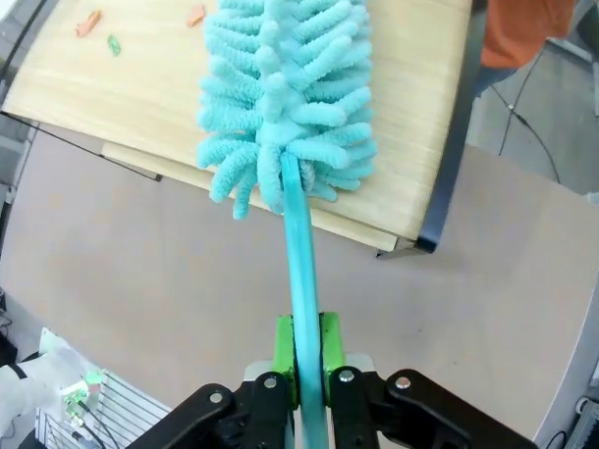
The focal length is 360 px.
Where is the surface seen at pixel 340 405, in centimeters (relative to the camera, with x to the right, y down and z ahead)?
(1.2, 5.1, 9.1)

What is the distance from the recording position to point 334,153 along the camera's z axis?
12.8 cm

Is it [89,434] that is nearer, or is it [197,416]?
[197,416]

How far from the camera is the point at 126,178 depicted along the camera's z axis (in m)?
0.60

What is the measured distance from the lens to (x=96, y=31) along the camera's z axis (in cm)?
24.5

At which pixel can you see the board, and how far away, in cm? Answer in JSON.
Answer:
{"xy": [143, 98], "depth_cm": 22.8}

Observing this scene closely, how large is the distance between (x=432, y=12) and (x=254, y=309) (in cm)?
46.9

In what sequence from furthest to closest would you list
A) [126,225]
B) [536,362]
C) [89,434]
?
[89,434], [126,225], [536,362]

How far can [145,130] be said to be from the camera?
0.737 feet

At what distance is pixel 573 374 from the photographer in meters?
1.13

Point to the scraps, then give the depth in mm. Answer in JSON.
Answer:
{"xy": [111, 44], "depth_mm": 240}

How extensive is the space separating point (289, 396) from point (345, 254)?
43.8cm

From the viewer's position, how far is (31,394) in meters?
0.55

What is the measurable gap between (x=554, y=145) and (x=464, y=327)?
129.5 centimetres

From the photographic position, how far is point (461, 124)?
187 millimetres

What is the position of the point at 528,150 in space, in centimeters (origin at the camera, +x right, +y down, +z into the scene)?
(99.6, -32.6, 129.9)

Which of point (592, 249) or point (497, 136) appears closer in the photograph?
point (592, 249)

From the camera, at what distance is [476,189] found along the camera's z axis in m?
0.51

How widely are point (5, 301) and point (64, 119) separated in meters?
2.28
